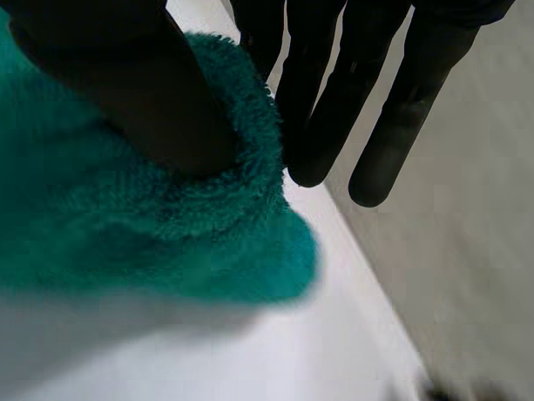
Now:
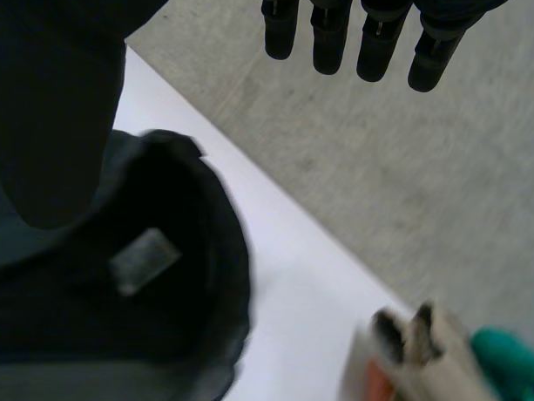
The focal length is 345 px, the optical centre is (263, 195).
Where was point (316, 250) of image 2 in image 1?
[364, 291]
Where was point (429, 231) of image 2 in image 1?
[486, 314]
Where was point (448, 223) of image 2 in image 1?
[510, 313]
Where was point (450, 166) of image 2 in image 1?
[533, 255]
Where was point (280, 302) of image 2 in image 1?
[327, 330]
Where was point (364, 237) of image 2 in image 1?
[413, 296]
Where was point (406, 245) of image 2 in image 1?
[456, 319]
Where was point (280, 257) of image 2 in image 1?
[333, 285]
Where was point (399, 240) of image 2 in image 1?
[450, 311]
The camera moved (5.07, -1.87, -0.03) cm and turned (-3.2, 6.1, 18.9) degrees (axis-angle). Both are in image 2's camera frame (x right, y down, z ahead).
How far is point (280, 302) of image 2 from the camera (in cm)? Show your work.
Match in image 1: (327, 330)
Lens distortion: small
With the camera's turn undone = (327, 330) rotated by (3.2, -6.1, -18.9) degrees = (325, 285)
Parallax in x = 325 - 280 = 45 px
Pixels from centre = 325 - 263 = 62 px
Depth = (focal length * move right - pixels from centre * move ahead) / parallax = (345 * 5.07 - 62 * (-0.03)) / 45 = (1749.15 - (-1.86)) / 45 = 1751.01 / 45 = 38.9 cm
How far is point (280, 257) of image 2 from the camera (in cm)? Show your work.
Match in image 1: (333, 285)
Lens distortion: small
With the camera's turn undone = (333, 285) rotated by (3.2, -6.1, -18.9) degrees = (317, 243)
Parallax in x = 317 - 280 = 37 px
Pixels from centre = 317 - 263 = 54 px
Depth = (focal length * move right - pixels from centre * move ahead) / parallax = (345 * 5.07 - 54 * (-0.03)) / 37 = (1749.15 - (-1.62)) / 37 = 1750.77 / 37 = 47.3 cm
